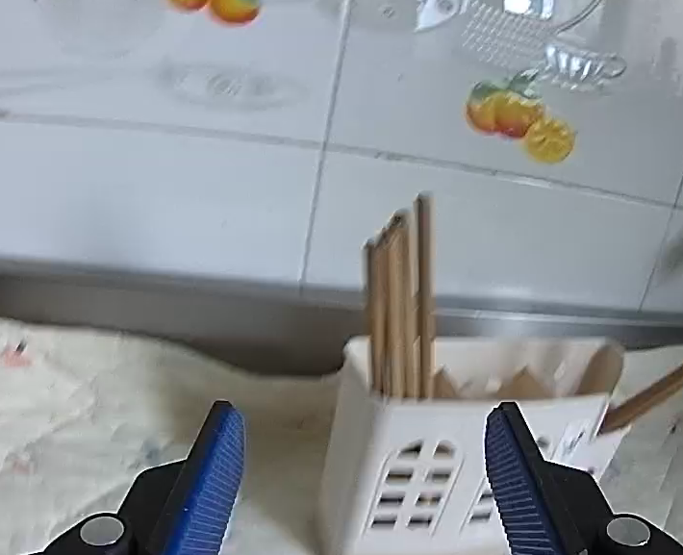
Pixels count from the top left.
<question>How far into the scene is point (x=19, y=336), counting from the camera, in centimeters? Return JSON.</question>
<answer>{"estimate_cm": 39.4}</answer>
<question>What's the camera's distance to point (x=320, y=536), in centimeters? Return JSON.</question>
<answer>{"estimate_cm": 35.8}</answer>
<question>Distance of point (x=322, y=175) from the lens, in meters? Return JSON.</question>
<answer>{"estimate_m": 0.426}</answer>
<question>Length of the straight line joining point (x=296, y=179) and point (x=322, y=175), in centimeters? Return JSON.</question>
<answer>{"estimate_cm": 1.9}</answer>
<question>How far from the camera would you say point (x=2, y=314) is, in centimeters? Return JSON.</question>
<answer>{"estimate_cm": 40.2}</answer>
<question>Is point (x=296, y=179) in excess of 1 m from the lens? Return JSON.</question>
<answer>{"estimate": false}</answer>
